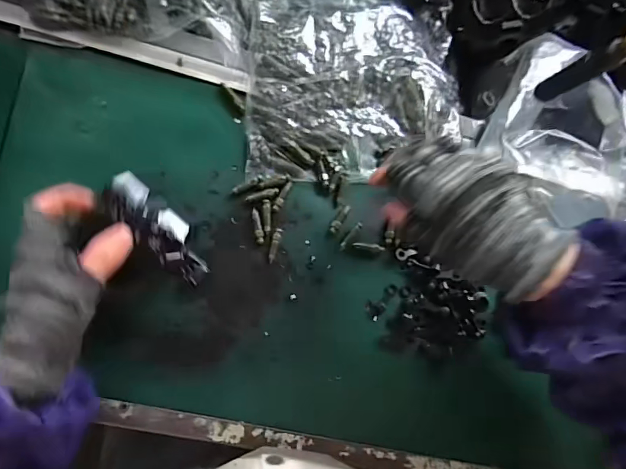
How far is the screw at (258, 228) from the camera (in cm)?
34.9
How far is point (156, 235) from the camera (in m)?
0.285
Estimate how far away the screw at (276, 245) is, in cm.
35.2
